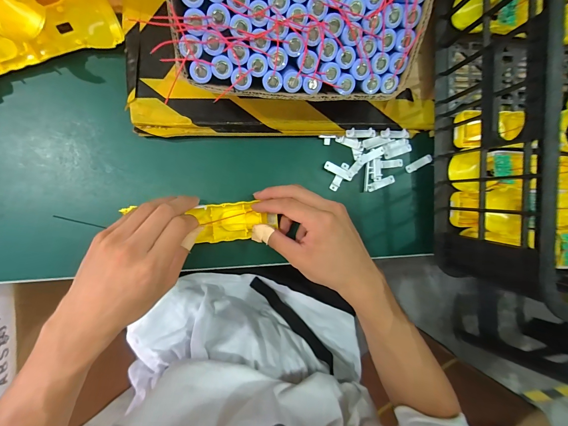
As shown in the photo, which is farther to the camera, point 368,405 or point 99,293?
point 368,405

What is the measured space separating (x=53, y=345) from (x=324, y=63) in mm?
334

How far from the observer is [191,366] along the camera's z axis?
0.38m

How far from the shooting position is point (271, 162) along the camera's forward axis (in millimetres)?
337

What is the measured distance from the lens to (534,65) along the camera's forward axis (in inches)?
9.10

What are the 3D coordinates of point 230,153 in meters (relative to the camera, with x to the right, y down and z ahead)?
(-0.063, -0.070, 0.328)

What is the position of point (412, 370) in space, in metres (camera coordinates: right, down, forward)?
(0.148, 0.182, 0.324)

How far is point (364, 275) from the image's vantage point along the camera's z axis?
0.29m

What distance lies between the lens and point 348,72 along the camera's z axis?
25.9 centimetres

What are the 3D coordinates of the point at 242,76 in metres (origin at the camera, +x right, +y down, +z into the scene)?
(-0.036, -0.120, 0.245)

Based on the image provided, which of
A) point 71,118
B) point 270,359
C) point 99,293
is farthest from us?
point 270,359

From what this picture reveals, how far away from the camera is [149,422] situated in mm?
301

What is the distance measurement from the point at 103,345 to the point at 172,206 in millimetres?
134

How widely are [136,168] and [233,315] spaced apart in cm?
29.4

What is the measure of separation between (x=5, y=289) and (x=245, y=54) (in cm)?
57.0

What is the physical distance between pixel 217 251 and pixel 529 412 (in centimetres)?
93.2

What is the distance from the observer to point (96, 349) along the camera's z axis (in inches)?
9.50

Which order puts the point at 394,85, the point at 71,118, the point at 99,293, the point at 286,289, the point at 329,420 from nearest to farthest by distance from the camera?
the point at 99,293 → the point at 394,85 → the point at 71,118 → the point at 329,420 → the point at 286,289

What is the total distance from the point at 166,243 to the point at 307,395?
278mm

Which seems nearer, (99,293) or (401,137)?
(99,293)

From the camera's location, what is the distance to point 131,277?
222mm

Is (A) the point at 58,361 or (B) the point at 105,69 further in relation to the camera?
(B) the point at 105,69

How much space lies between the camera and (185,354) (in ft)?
1.43
